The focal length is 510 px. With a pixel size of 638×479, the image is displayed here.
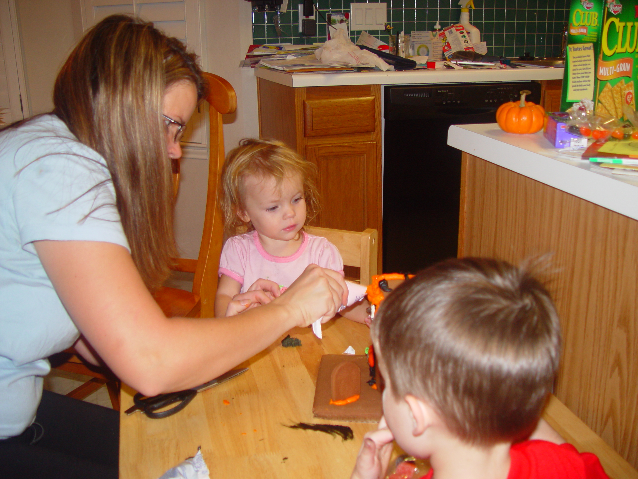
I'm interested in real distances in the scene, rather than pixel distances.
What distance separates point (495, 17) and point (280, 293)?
2.54m

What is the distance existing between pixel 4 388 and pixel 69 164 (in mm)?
368

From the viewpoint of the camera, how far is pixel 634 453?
0.73 meters

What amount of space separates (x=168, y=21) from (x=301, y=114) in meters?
1.01

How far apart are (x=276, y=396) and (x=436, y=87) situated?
1870mm

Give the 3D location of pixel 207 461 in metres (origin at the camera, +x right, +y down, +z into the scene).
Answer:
(-0.14, 0.28, 0.64)

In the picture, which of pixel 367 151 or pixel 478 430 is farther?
pixel 367 151

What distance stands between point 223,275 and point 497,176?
0.78 m

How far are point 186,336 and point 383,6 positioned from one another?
8.57 ft

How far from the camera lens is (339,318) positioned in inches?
40.2

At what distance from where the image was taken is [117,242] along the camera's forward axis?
2.15 ft

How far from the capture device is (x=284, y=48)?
2632mm

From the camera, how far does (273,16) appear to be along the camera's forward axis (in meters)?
2.75

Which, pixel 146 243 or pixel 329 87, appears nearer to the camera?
pixel 146 243

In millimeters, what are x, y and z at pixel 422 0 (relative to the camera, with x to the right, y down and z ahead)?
(575, -1328, 2825)

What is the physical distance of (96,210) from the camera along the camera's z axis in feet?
2.17

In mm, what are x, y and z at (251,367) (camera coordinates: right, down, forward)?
(-112, 212, 844)

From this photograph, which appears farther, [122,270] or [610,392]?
[610,392]

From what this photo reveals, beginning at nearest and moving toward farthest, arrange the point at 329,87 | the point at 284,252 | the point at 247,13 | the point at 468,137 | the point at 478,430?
the point at 478,430
the point at 468,137
the point at 284,252
the point at 329,87
the point at 247,13

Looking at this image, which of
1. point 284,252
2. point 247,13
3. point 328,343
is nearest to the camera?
point 328,343

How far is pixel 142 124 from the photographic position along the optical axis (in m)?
0.76

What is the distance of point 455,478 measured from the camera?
55cm

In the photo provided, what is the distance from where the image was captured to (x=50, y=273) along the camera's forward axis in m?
0.65
